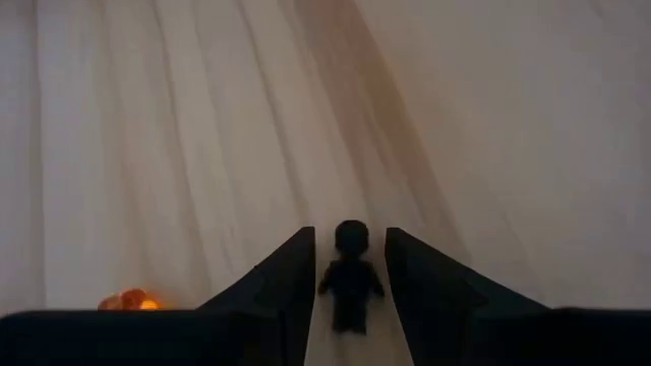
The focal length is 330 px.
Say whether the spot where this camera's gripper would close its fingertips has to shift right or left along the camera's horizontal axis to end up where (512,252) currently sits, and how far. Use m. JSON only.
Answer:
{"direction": "right", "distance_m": 0.054}

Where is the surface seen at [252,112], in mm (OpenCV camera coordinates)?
(-31, -30, 135)

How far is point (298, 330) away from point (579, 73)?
0.487 ft

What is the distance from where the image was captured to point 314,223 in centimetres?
12.0

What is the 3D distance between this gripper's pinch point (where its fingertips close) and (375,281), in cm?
1.4

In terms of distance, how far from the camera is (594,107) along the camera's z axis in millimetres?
129

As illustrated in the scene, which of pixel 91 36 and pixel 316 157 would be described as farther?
pixel 91 36

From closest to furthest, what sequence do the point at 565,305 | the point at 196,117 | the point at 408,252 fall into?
the point at 408,252
the point at 565,305
the point at 196,117

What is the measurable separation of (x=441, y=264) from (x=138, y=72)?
0.479 feet

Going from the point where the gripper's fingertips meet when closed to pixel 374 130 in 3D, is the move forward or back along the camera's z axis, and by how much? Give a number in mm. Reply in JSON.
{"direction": "forward", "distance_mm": 21}

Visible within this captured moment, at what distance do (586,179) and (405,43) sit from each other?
8.9 cm

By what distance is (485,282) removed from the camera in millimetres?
68

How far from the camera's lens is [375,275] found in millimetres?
112

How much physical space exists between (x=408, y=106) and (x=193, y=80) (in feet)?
0.301

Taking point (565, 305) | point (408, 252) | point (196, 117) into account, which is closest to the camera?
point (408, 252)

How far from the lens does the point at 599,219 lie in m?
0.116

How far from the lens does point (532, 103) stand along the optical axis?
0.430 feet

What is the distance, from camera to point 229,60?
0.144 metres

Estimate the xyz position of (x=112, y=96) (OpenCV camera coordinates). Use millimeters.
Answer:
(-93, -39, 141)

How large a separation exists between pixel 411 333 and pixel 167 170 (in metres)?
0.106

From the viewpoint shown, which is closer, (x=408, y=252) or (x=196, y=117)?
(x=408, y=252)

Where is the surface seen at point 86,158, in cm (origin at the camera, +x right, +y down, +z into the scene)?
(-9.8, -1.1, 13.2)

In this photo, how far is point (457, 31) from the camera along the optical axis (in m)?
0.143

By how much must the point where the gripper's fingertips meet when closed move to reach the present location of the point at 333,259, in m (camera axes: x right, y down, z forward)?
(-0.008, 0.007, 0.006)

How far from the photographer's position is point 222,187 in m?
0.126

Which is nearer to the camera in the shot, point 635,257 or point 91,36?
point 635,257

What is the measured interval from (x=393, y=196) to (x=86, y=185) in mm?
119
